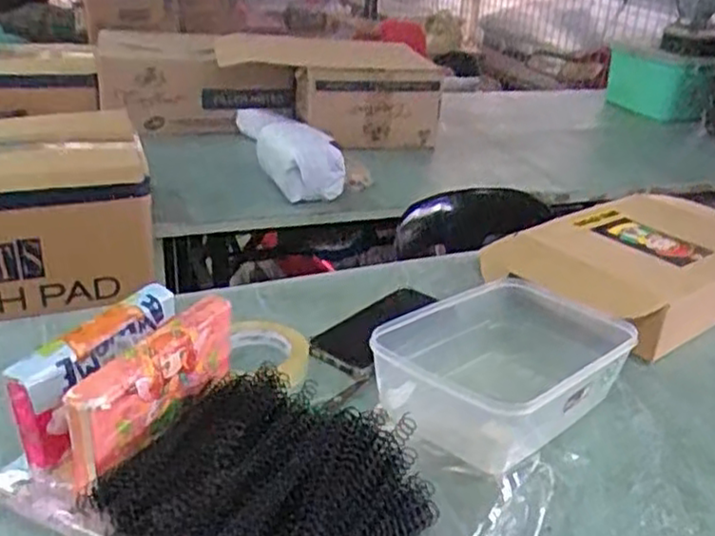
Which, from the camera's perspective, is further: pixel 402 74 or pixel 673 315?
pixel 402 74

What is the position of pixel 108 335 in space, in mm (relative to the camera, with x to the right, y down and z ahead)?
(-191, 52, 553)

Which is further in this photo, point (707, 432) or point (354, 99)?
point (354, 99)

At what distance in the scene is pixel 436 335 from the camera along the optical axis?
0.687 m

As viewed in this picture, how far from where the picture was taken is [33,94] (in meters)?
1.877

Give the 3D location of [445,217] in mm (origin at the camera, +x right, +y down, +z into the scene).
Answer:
(184, -106, 1465)

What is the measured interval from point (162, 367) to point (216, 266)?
1.128 m

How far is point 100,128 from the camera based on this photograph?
1400 millimetres

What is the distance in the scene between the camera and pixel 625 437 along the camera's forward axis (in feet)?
2.083

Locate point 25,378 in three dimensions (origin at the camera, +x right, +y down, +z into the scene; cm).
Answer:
(-22.8, 7.6, 49.6)

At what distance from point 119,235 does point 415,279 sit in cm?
62.5

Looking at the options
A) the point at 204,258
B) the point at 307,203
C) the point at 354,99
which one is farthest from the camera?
the point at 354,99

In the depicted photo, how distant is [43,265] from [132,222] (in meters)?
0.158

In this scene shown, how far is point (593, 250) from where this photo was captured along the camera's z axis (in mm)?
858

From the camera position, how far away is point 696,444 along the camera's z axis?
25.07 inches

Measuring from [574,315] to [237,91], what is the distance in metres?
1.407

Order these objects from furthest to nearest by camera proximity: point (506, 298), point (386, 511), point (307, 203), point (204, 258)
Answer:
1. point (204, 258)
2. point (307, 203)
3. point (506, 298)
4. point (386, 511)

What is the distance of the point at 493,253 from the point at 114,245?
0.706 m

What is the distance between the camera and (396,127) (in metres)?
1.932

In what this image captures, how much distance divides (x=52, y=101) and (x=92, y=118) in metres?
0.515

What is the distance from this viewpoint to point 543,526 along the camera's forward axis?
531 mm

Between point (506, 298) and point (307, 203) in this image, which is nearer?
point (506, 298)

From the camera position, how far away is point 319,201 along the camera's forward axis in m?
1.474
